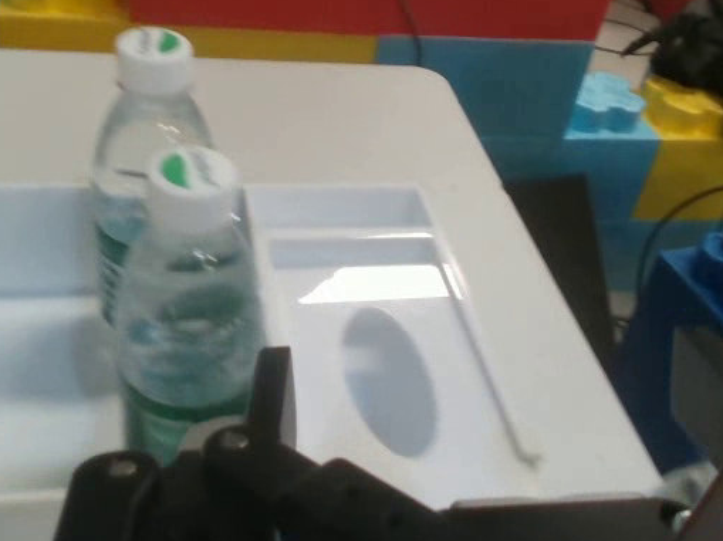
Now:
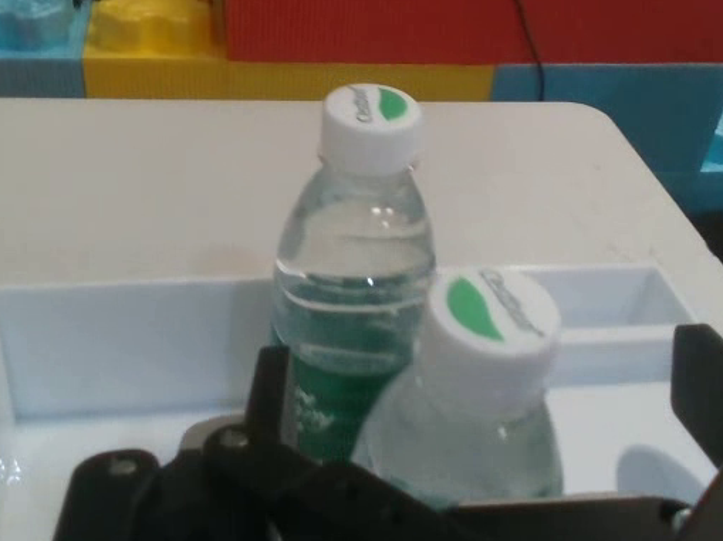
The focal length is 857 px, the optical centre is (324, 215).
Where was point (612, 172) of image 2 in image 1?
[438, 125]
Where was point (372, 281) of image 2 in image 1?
hidden
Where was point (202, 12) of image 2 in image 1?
out of view
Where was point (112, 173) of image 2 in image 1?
[1, 113]
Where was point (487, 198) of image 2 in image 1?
[327, 142]
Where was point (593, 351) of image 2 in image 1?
[352, 245]
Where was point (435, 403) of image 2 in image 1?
[162, 240]
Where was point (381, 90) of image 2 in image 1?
[166, 33]
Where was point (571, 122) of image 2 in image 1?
[413, 83]
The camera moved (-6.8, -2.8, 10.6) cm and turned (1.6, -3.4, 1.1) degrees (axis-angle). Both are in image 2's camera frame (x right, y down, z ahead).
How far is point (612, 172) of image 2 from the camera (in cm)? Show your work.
Same point in image 1: (438, 125)
Lens distortion: small
With the camera's turn undone = (438, 125) rotated by (-1.6, 3.4, -1.1) degrees = (488, 146)
Disparity in x = 488 − 612 = -124 px
Pixels from centre = 488 − 324 = 164 px
Depth = (focal length × move right − pixels from centre × move ahead) / disparity = (857 × (-6.8) − 164 × 10.6) / (-124) = (-5827.6 − 1738.4) / (-124) = -7566 / (-124) = 61.0 cm
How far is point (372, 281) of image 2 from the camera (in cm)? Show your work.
Same point in image 1: hidden, so can't triangulate
Depth ≈ 29.0 cm
